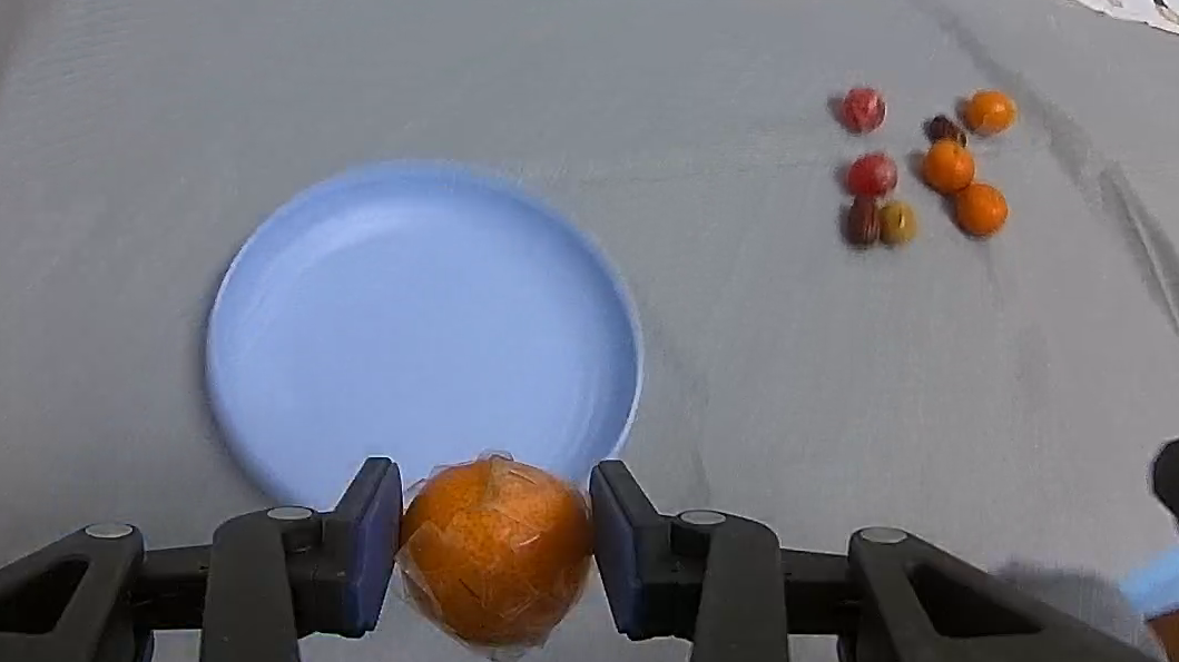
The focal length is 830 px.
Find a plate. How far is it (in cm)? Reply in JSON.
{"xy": [422, 316], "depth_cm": 40.1}
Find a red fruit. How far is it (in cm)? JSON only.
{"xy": [873, 176], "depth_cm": 48.3}
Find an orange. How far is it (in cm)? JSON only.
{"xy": [979, 206], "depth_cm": 48.7}
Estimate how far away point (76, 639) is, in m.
0.07
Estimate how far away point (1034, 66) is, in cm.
60.6
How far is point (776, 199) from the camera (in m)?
0.48
